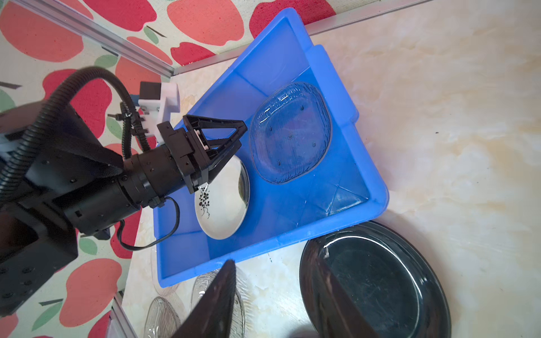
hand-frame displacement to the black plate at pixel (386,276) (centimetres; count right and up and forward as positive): [12.7, -11.4, 7.1]
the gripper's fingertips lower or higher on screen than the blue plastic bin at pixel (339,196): lower
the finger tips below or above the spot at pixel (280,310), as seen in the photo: above
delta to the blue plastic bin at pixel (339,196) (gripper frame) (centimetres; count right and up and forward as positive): [9.1, -6.5, 14.4]
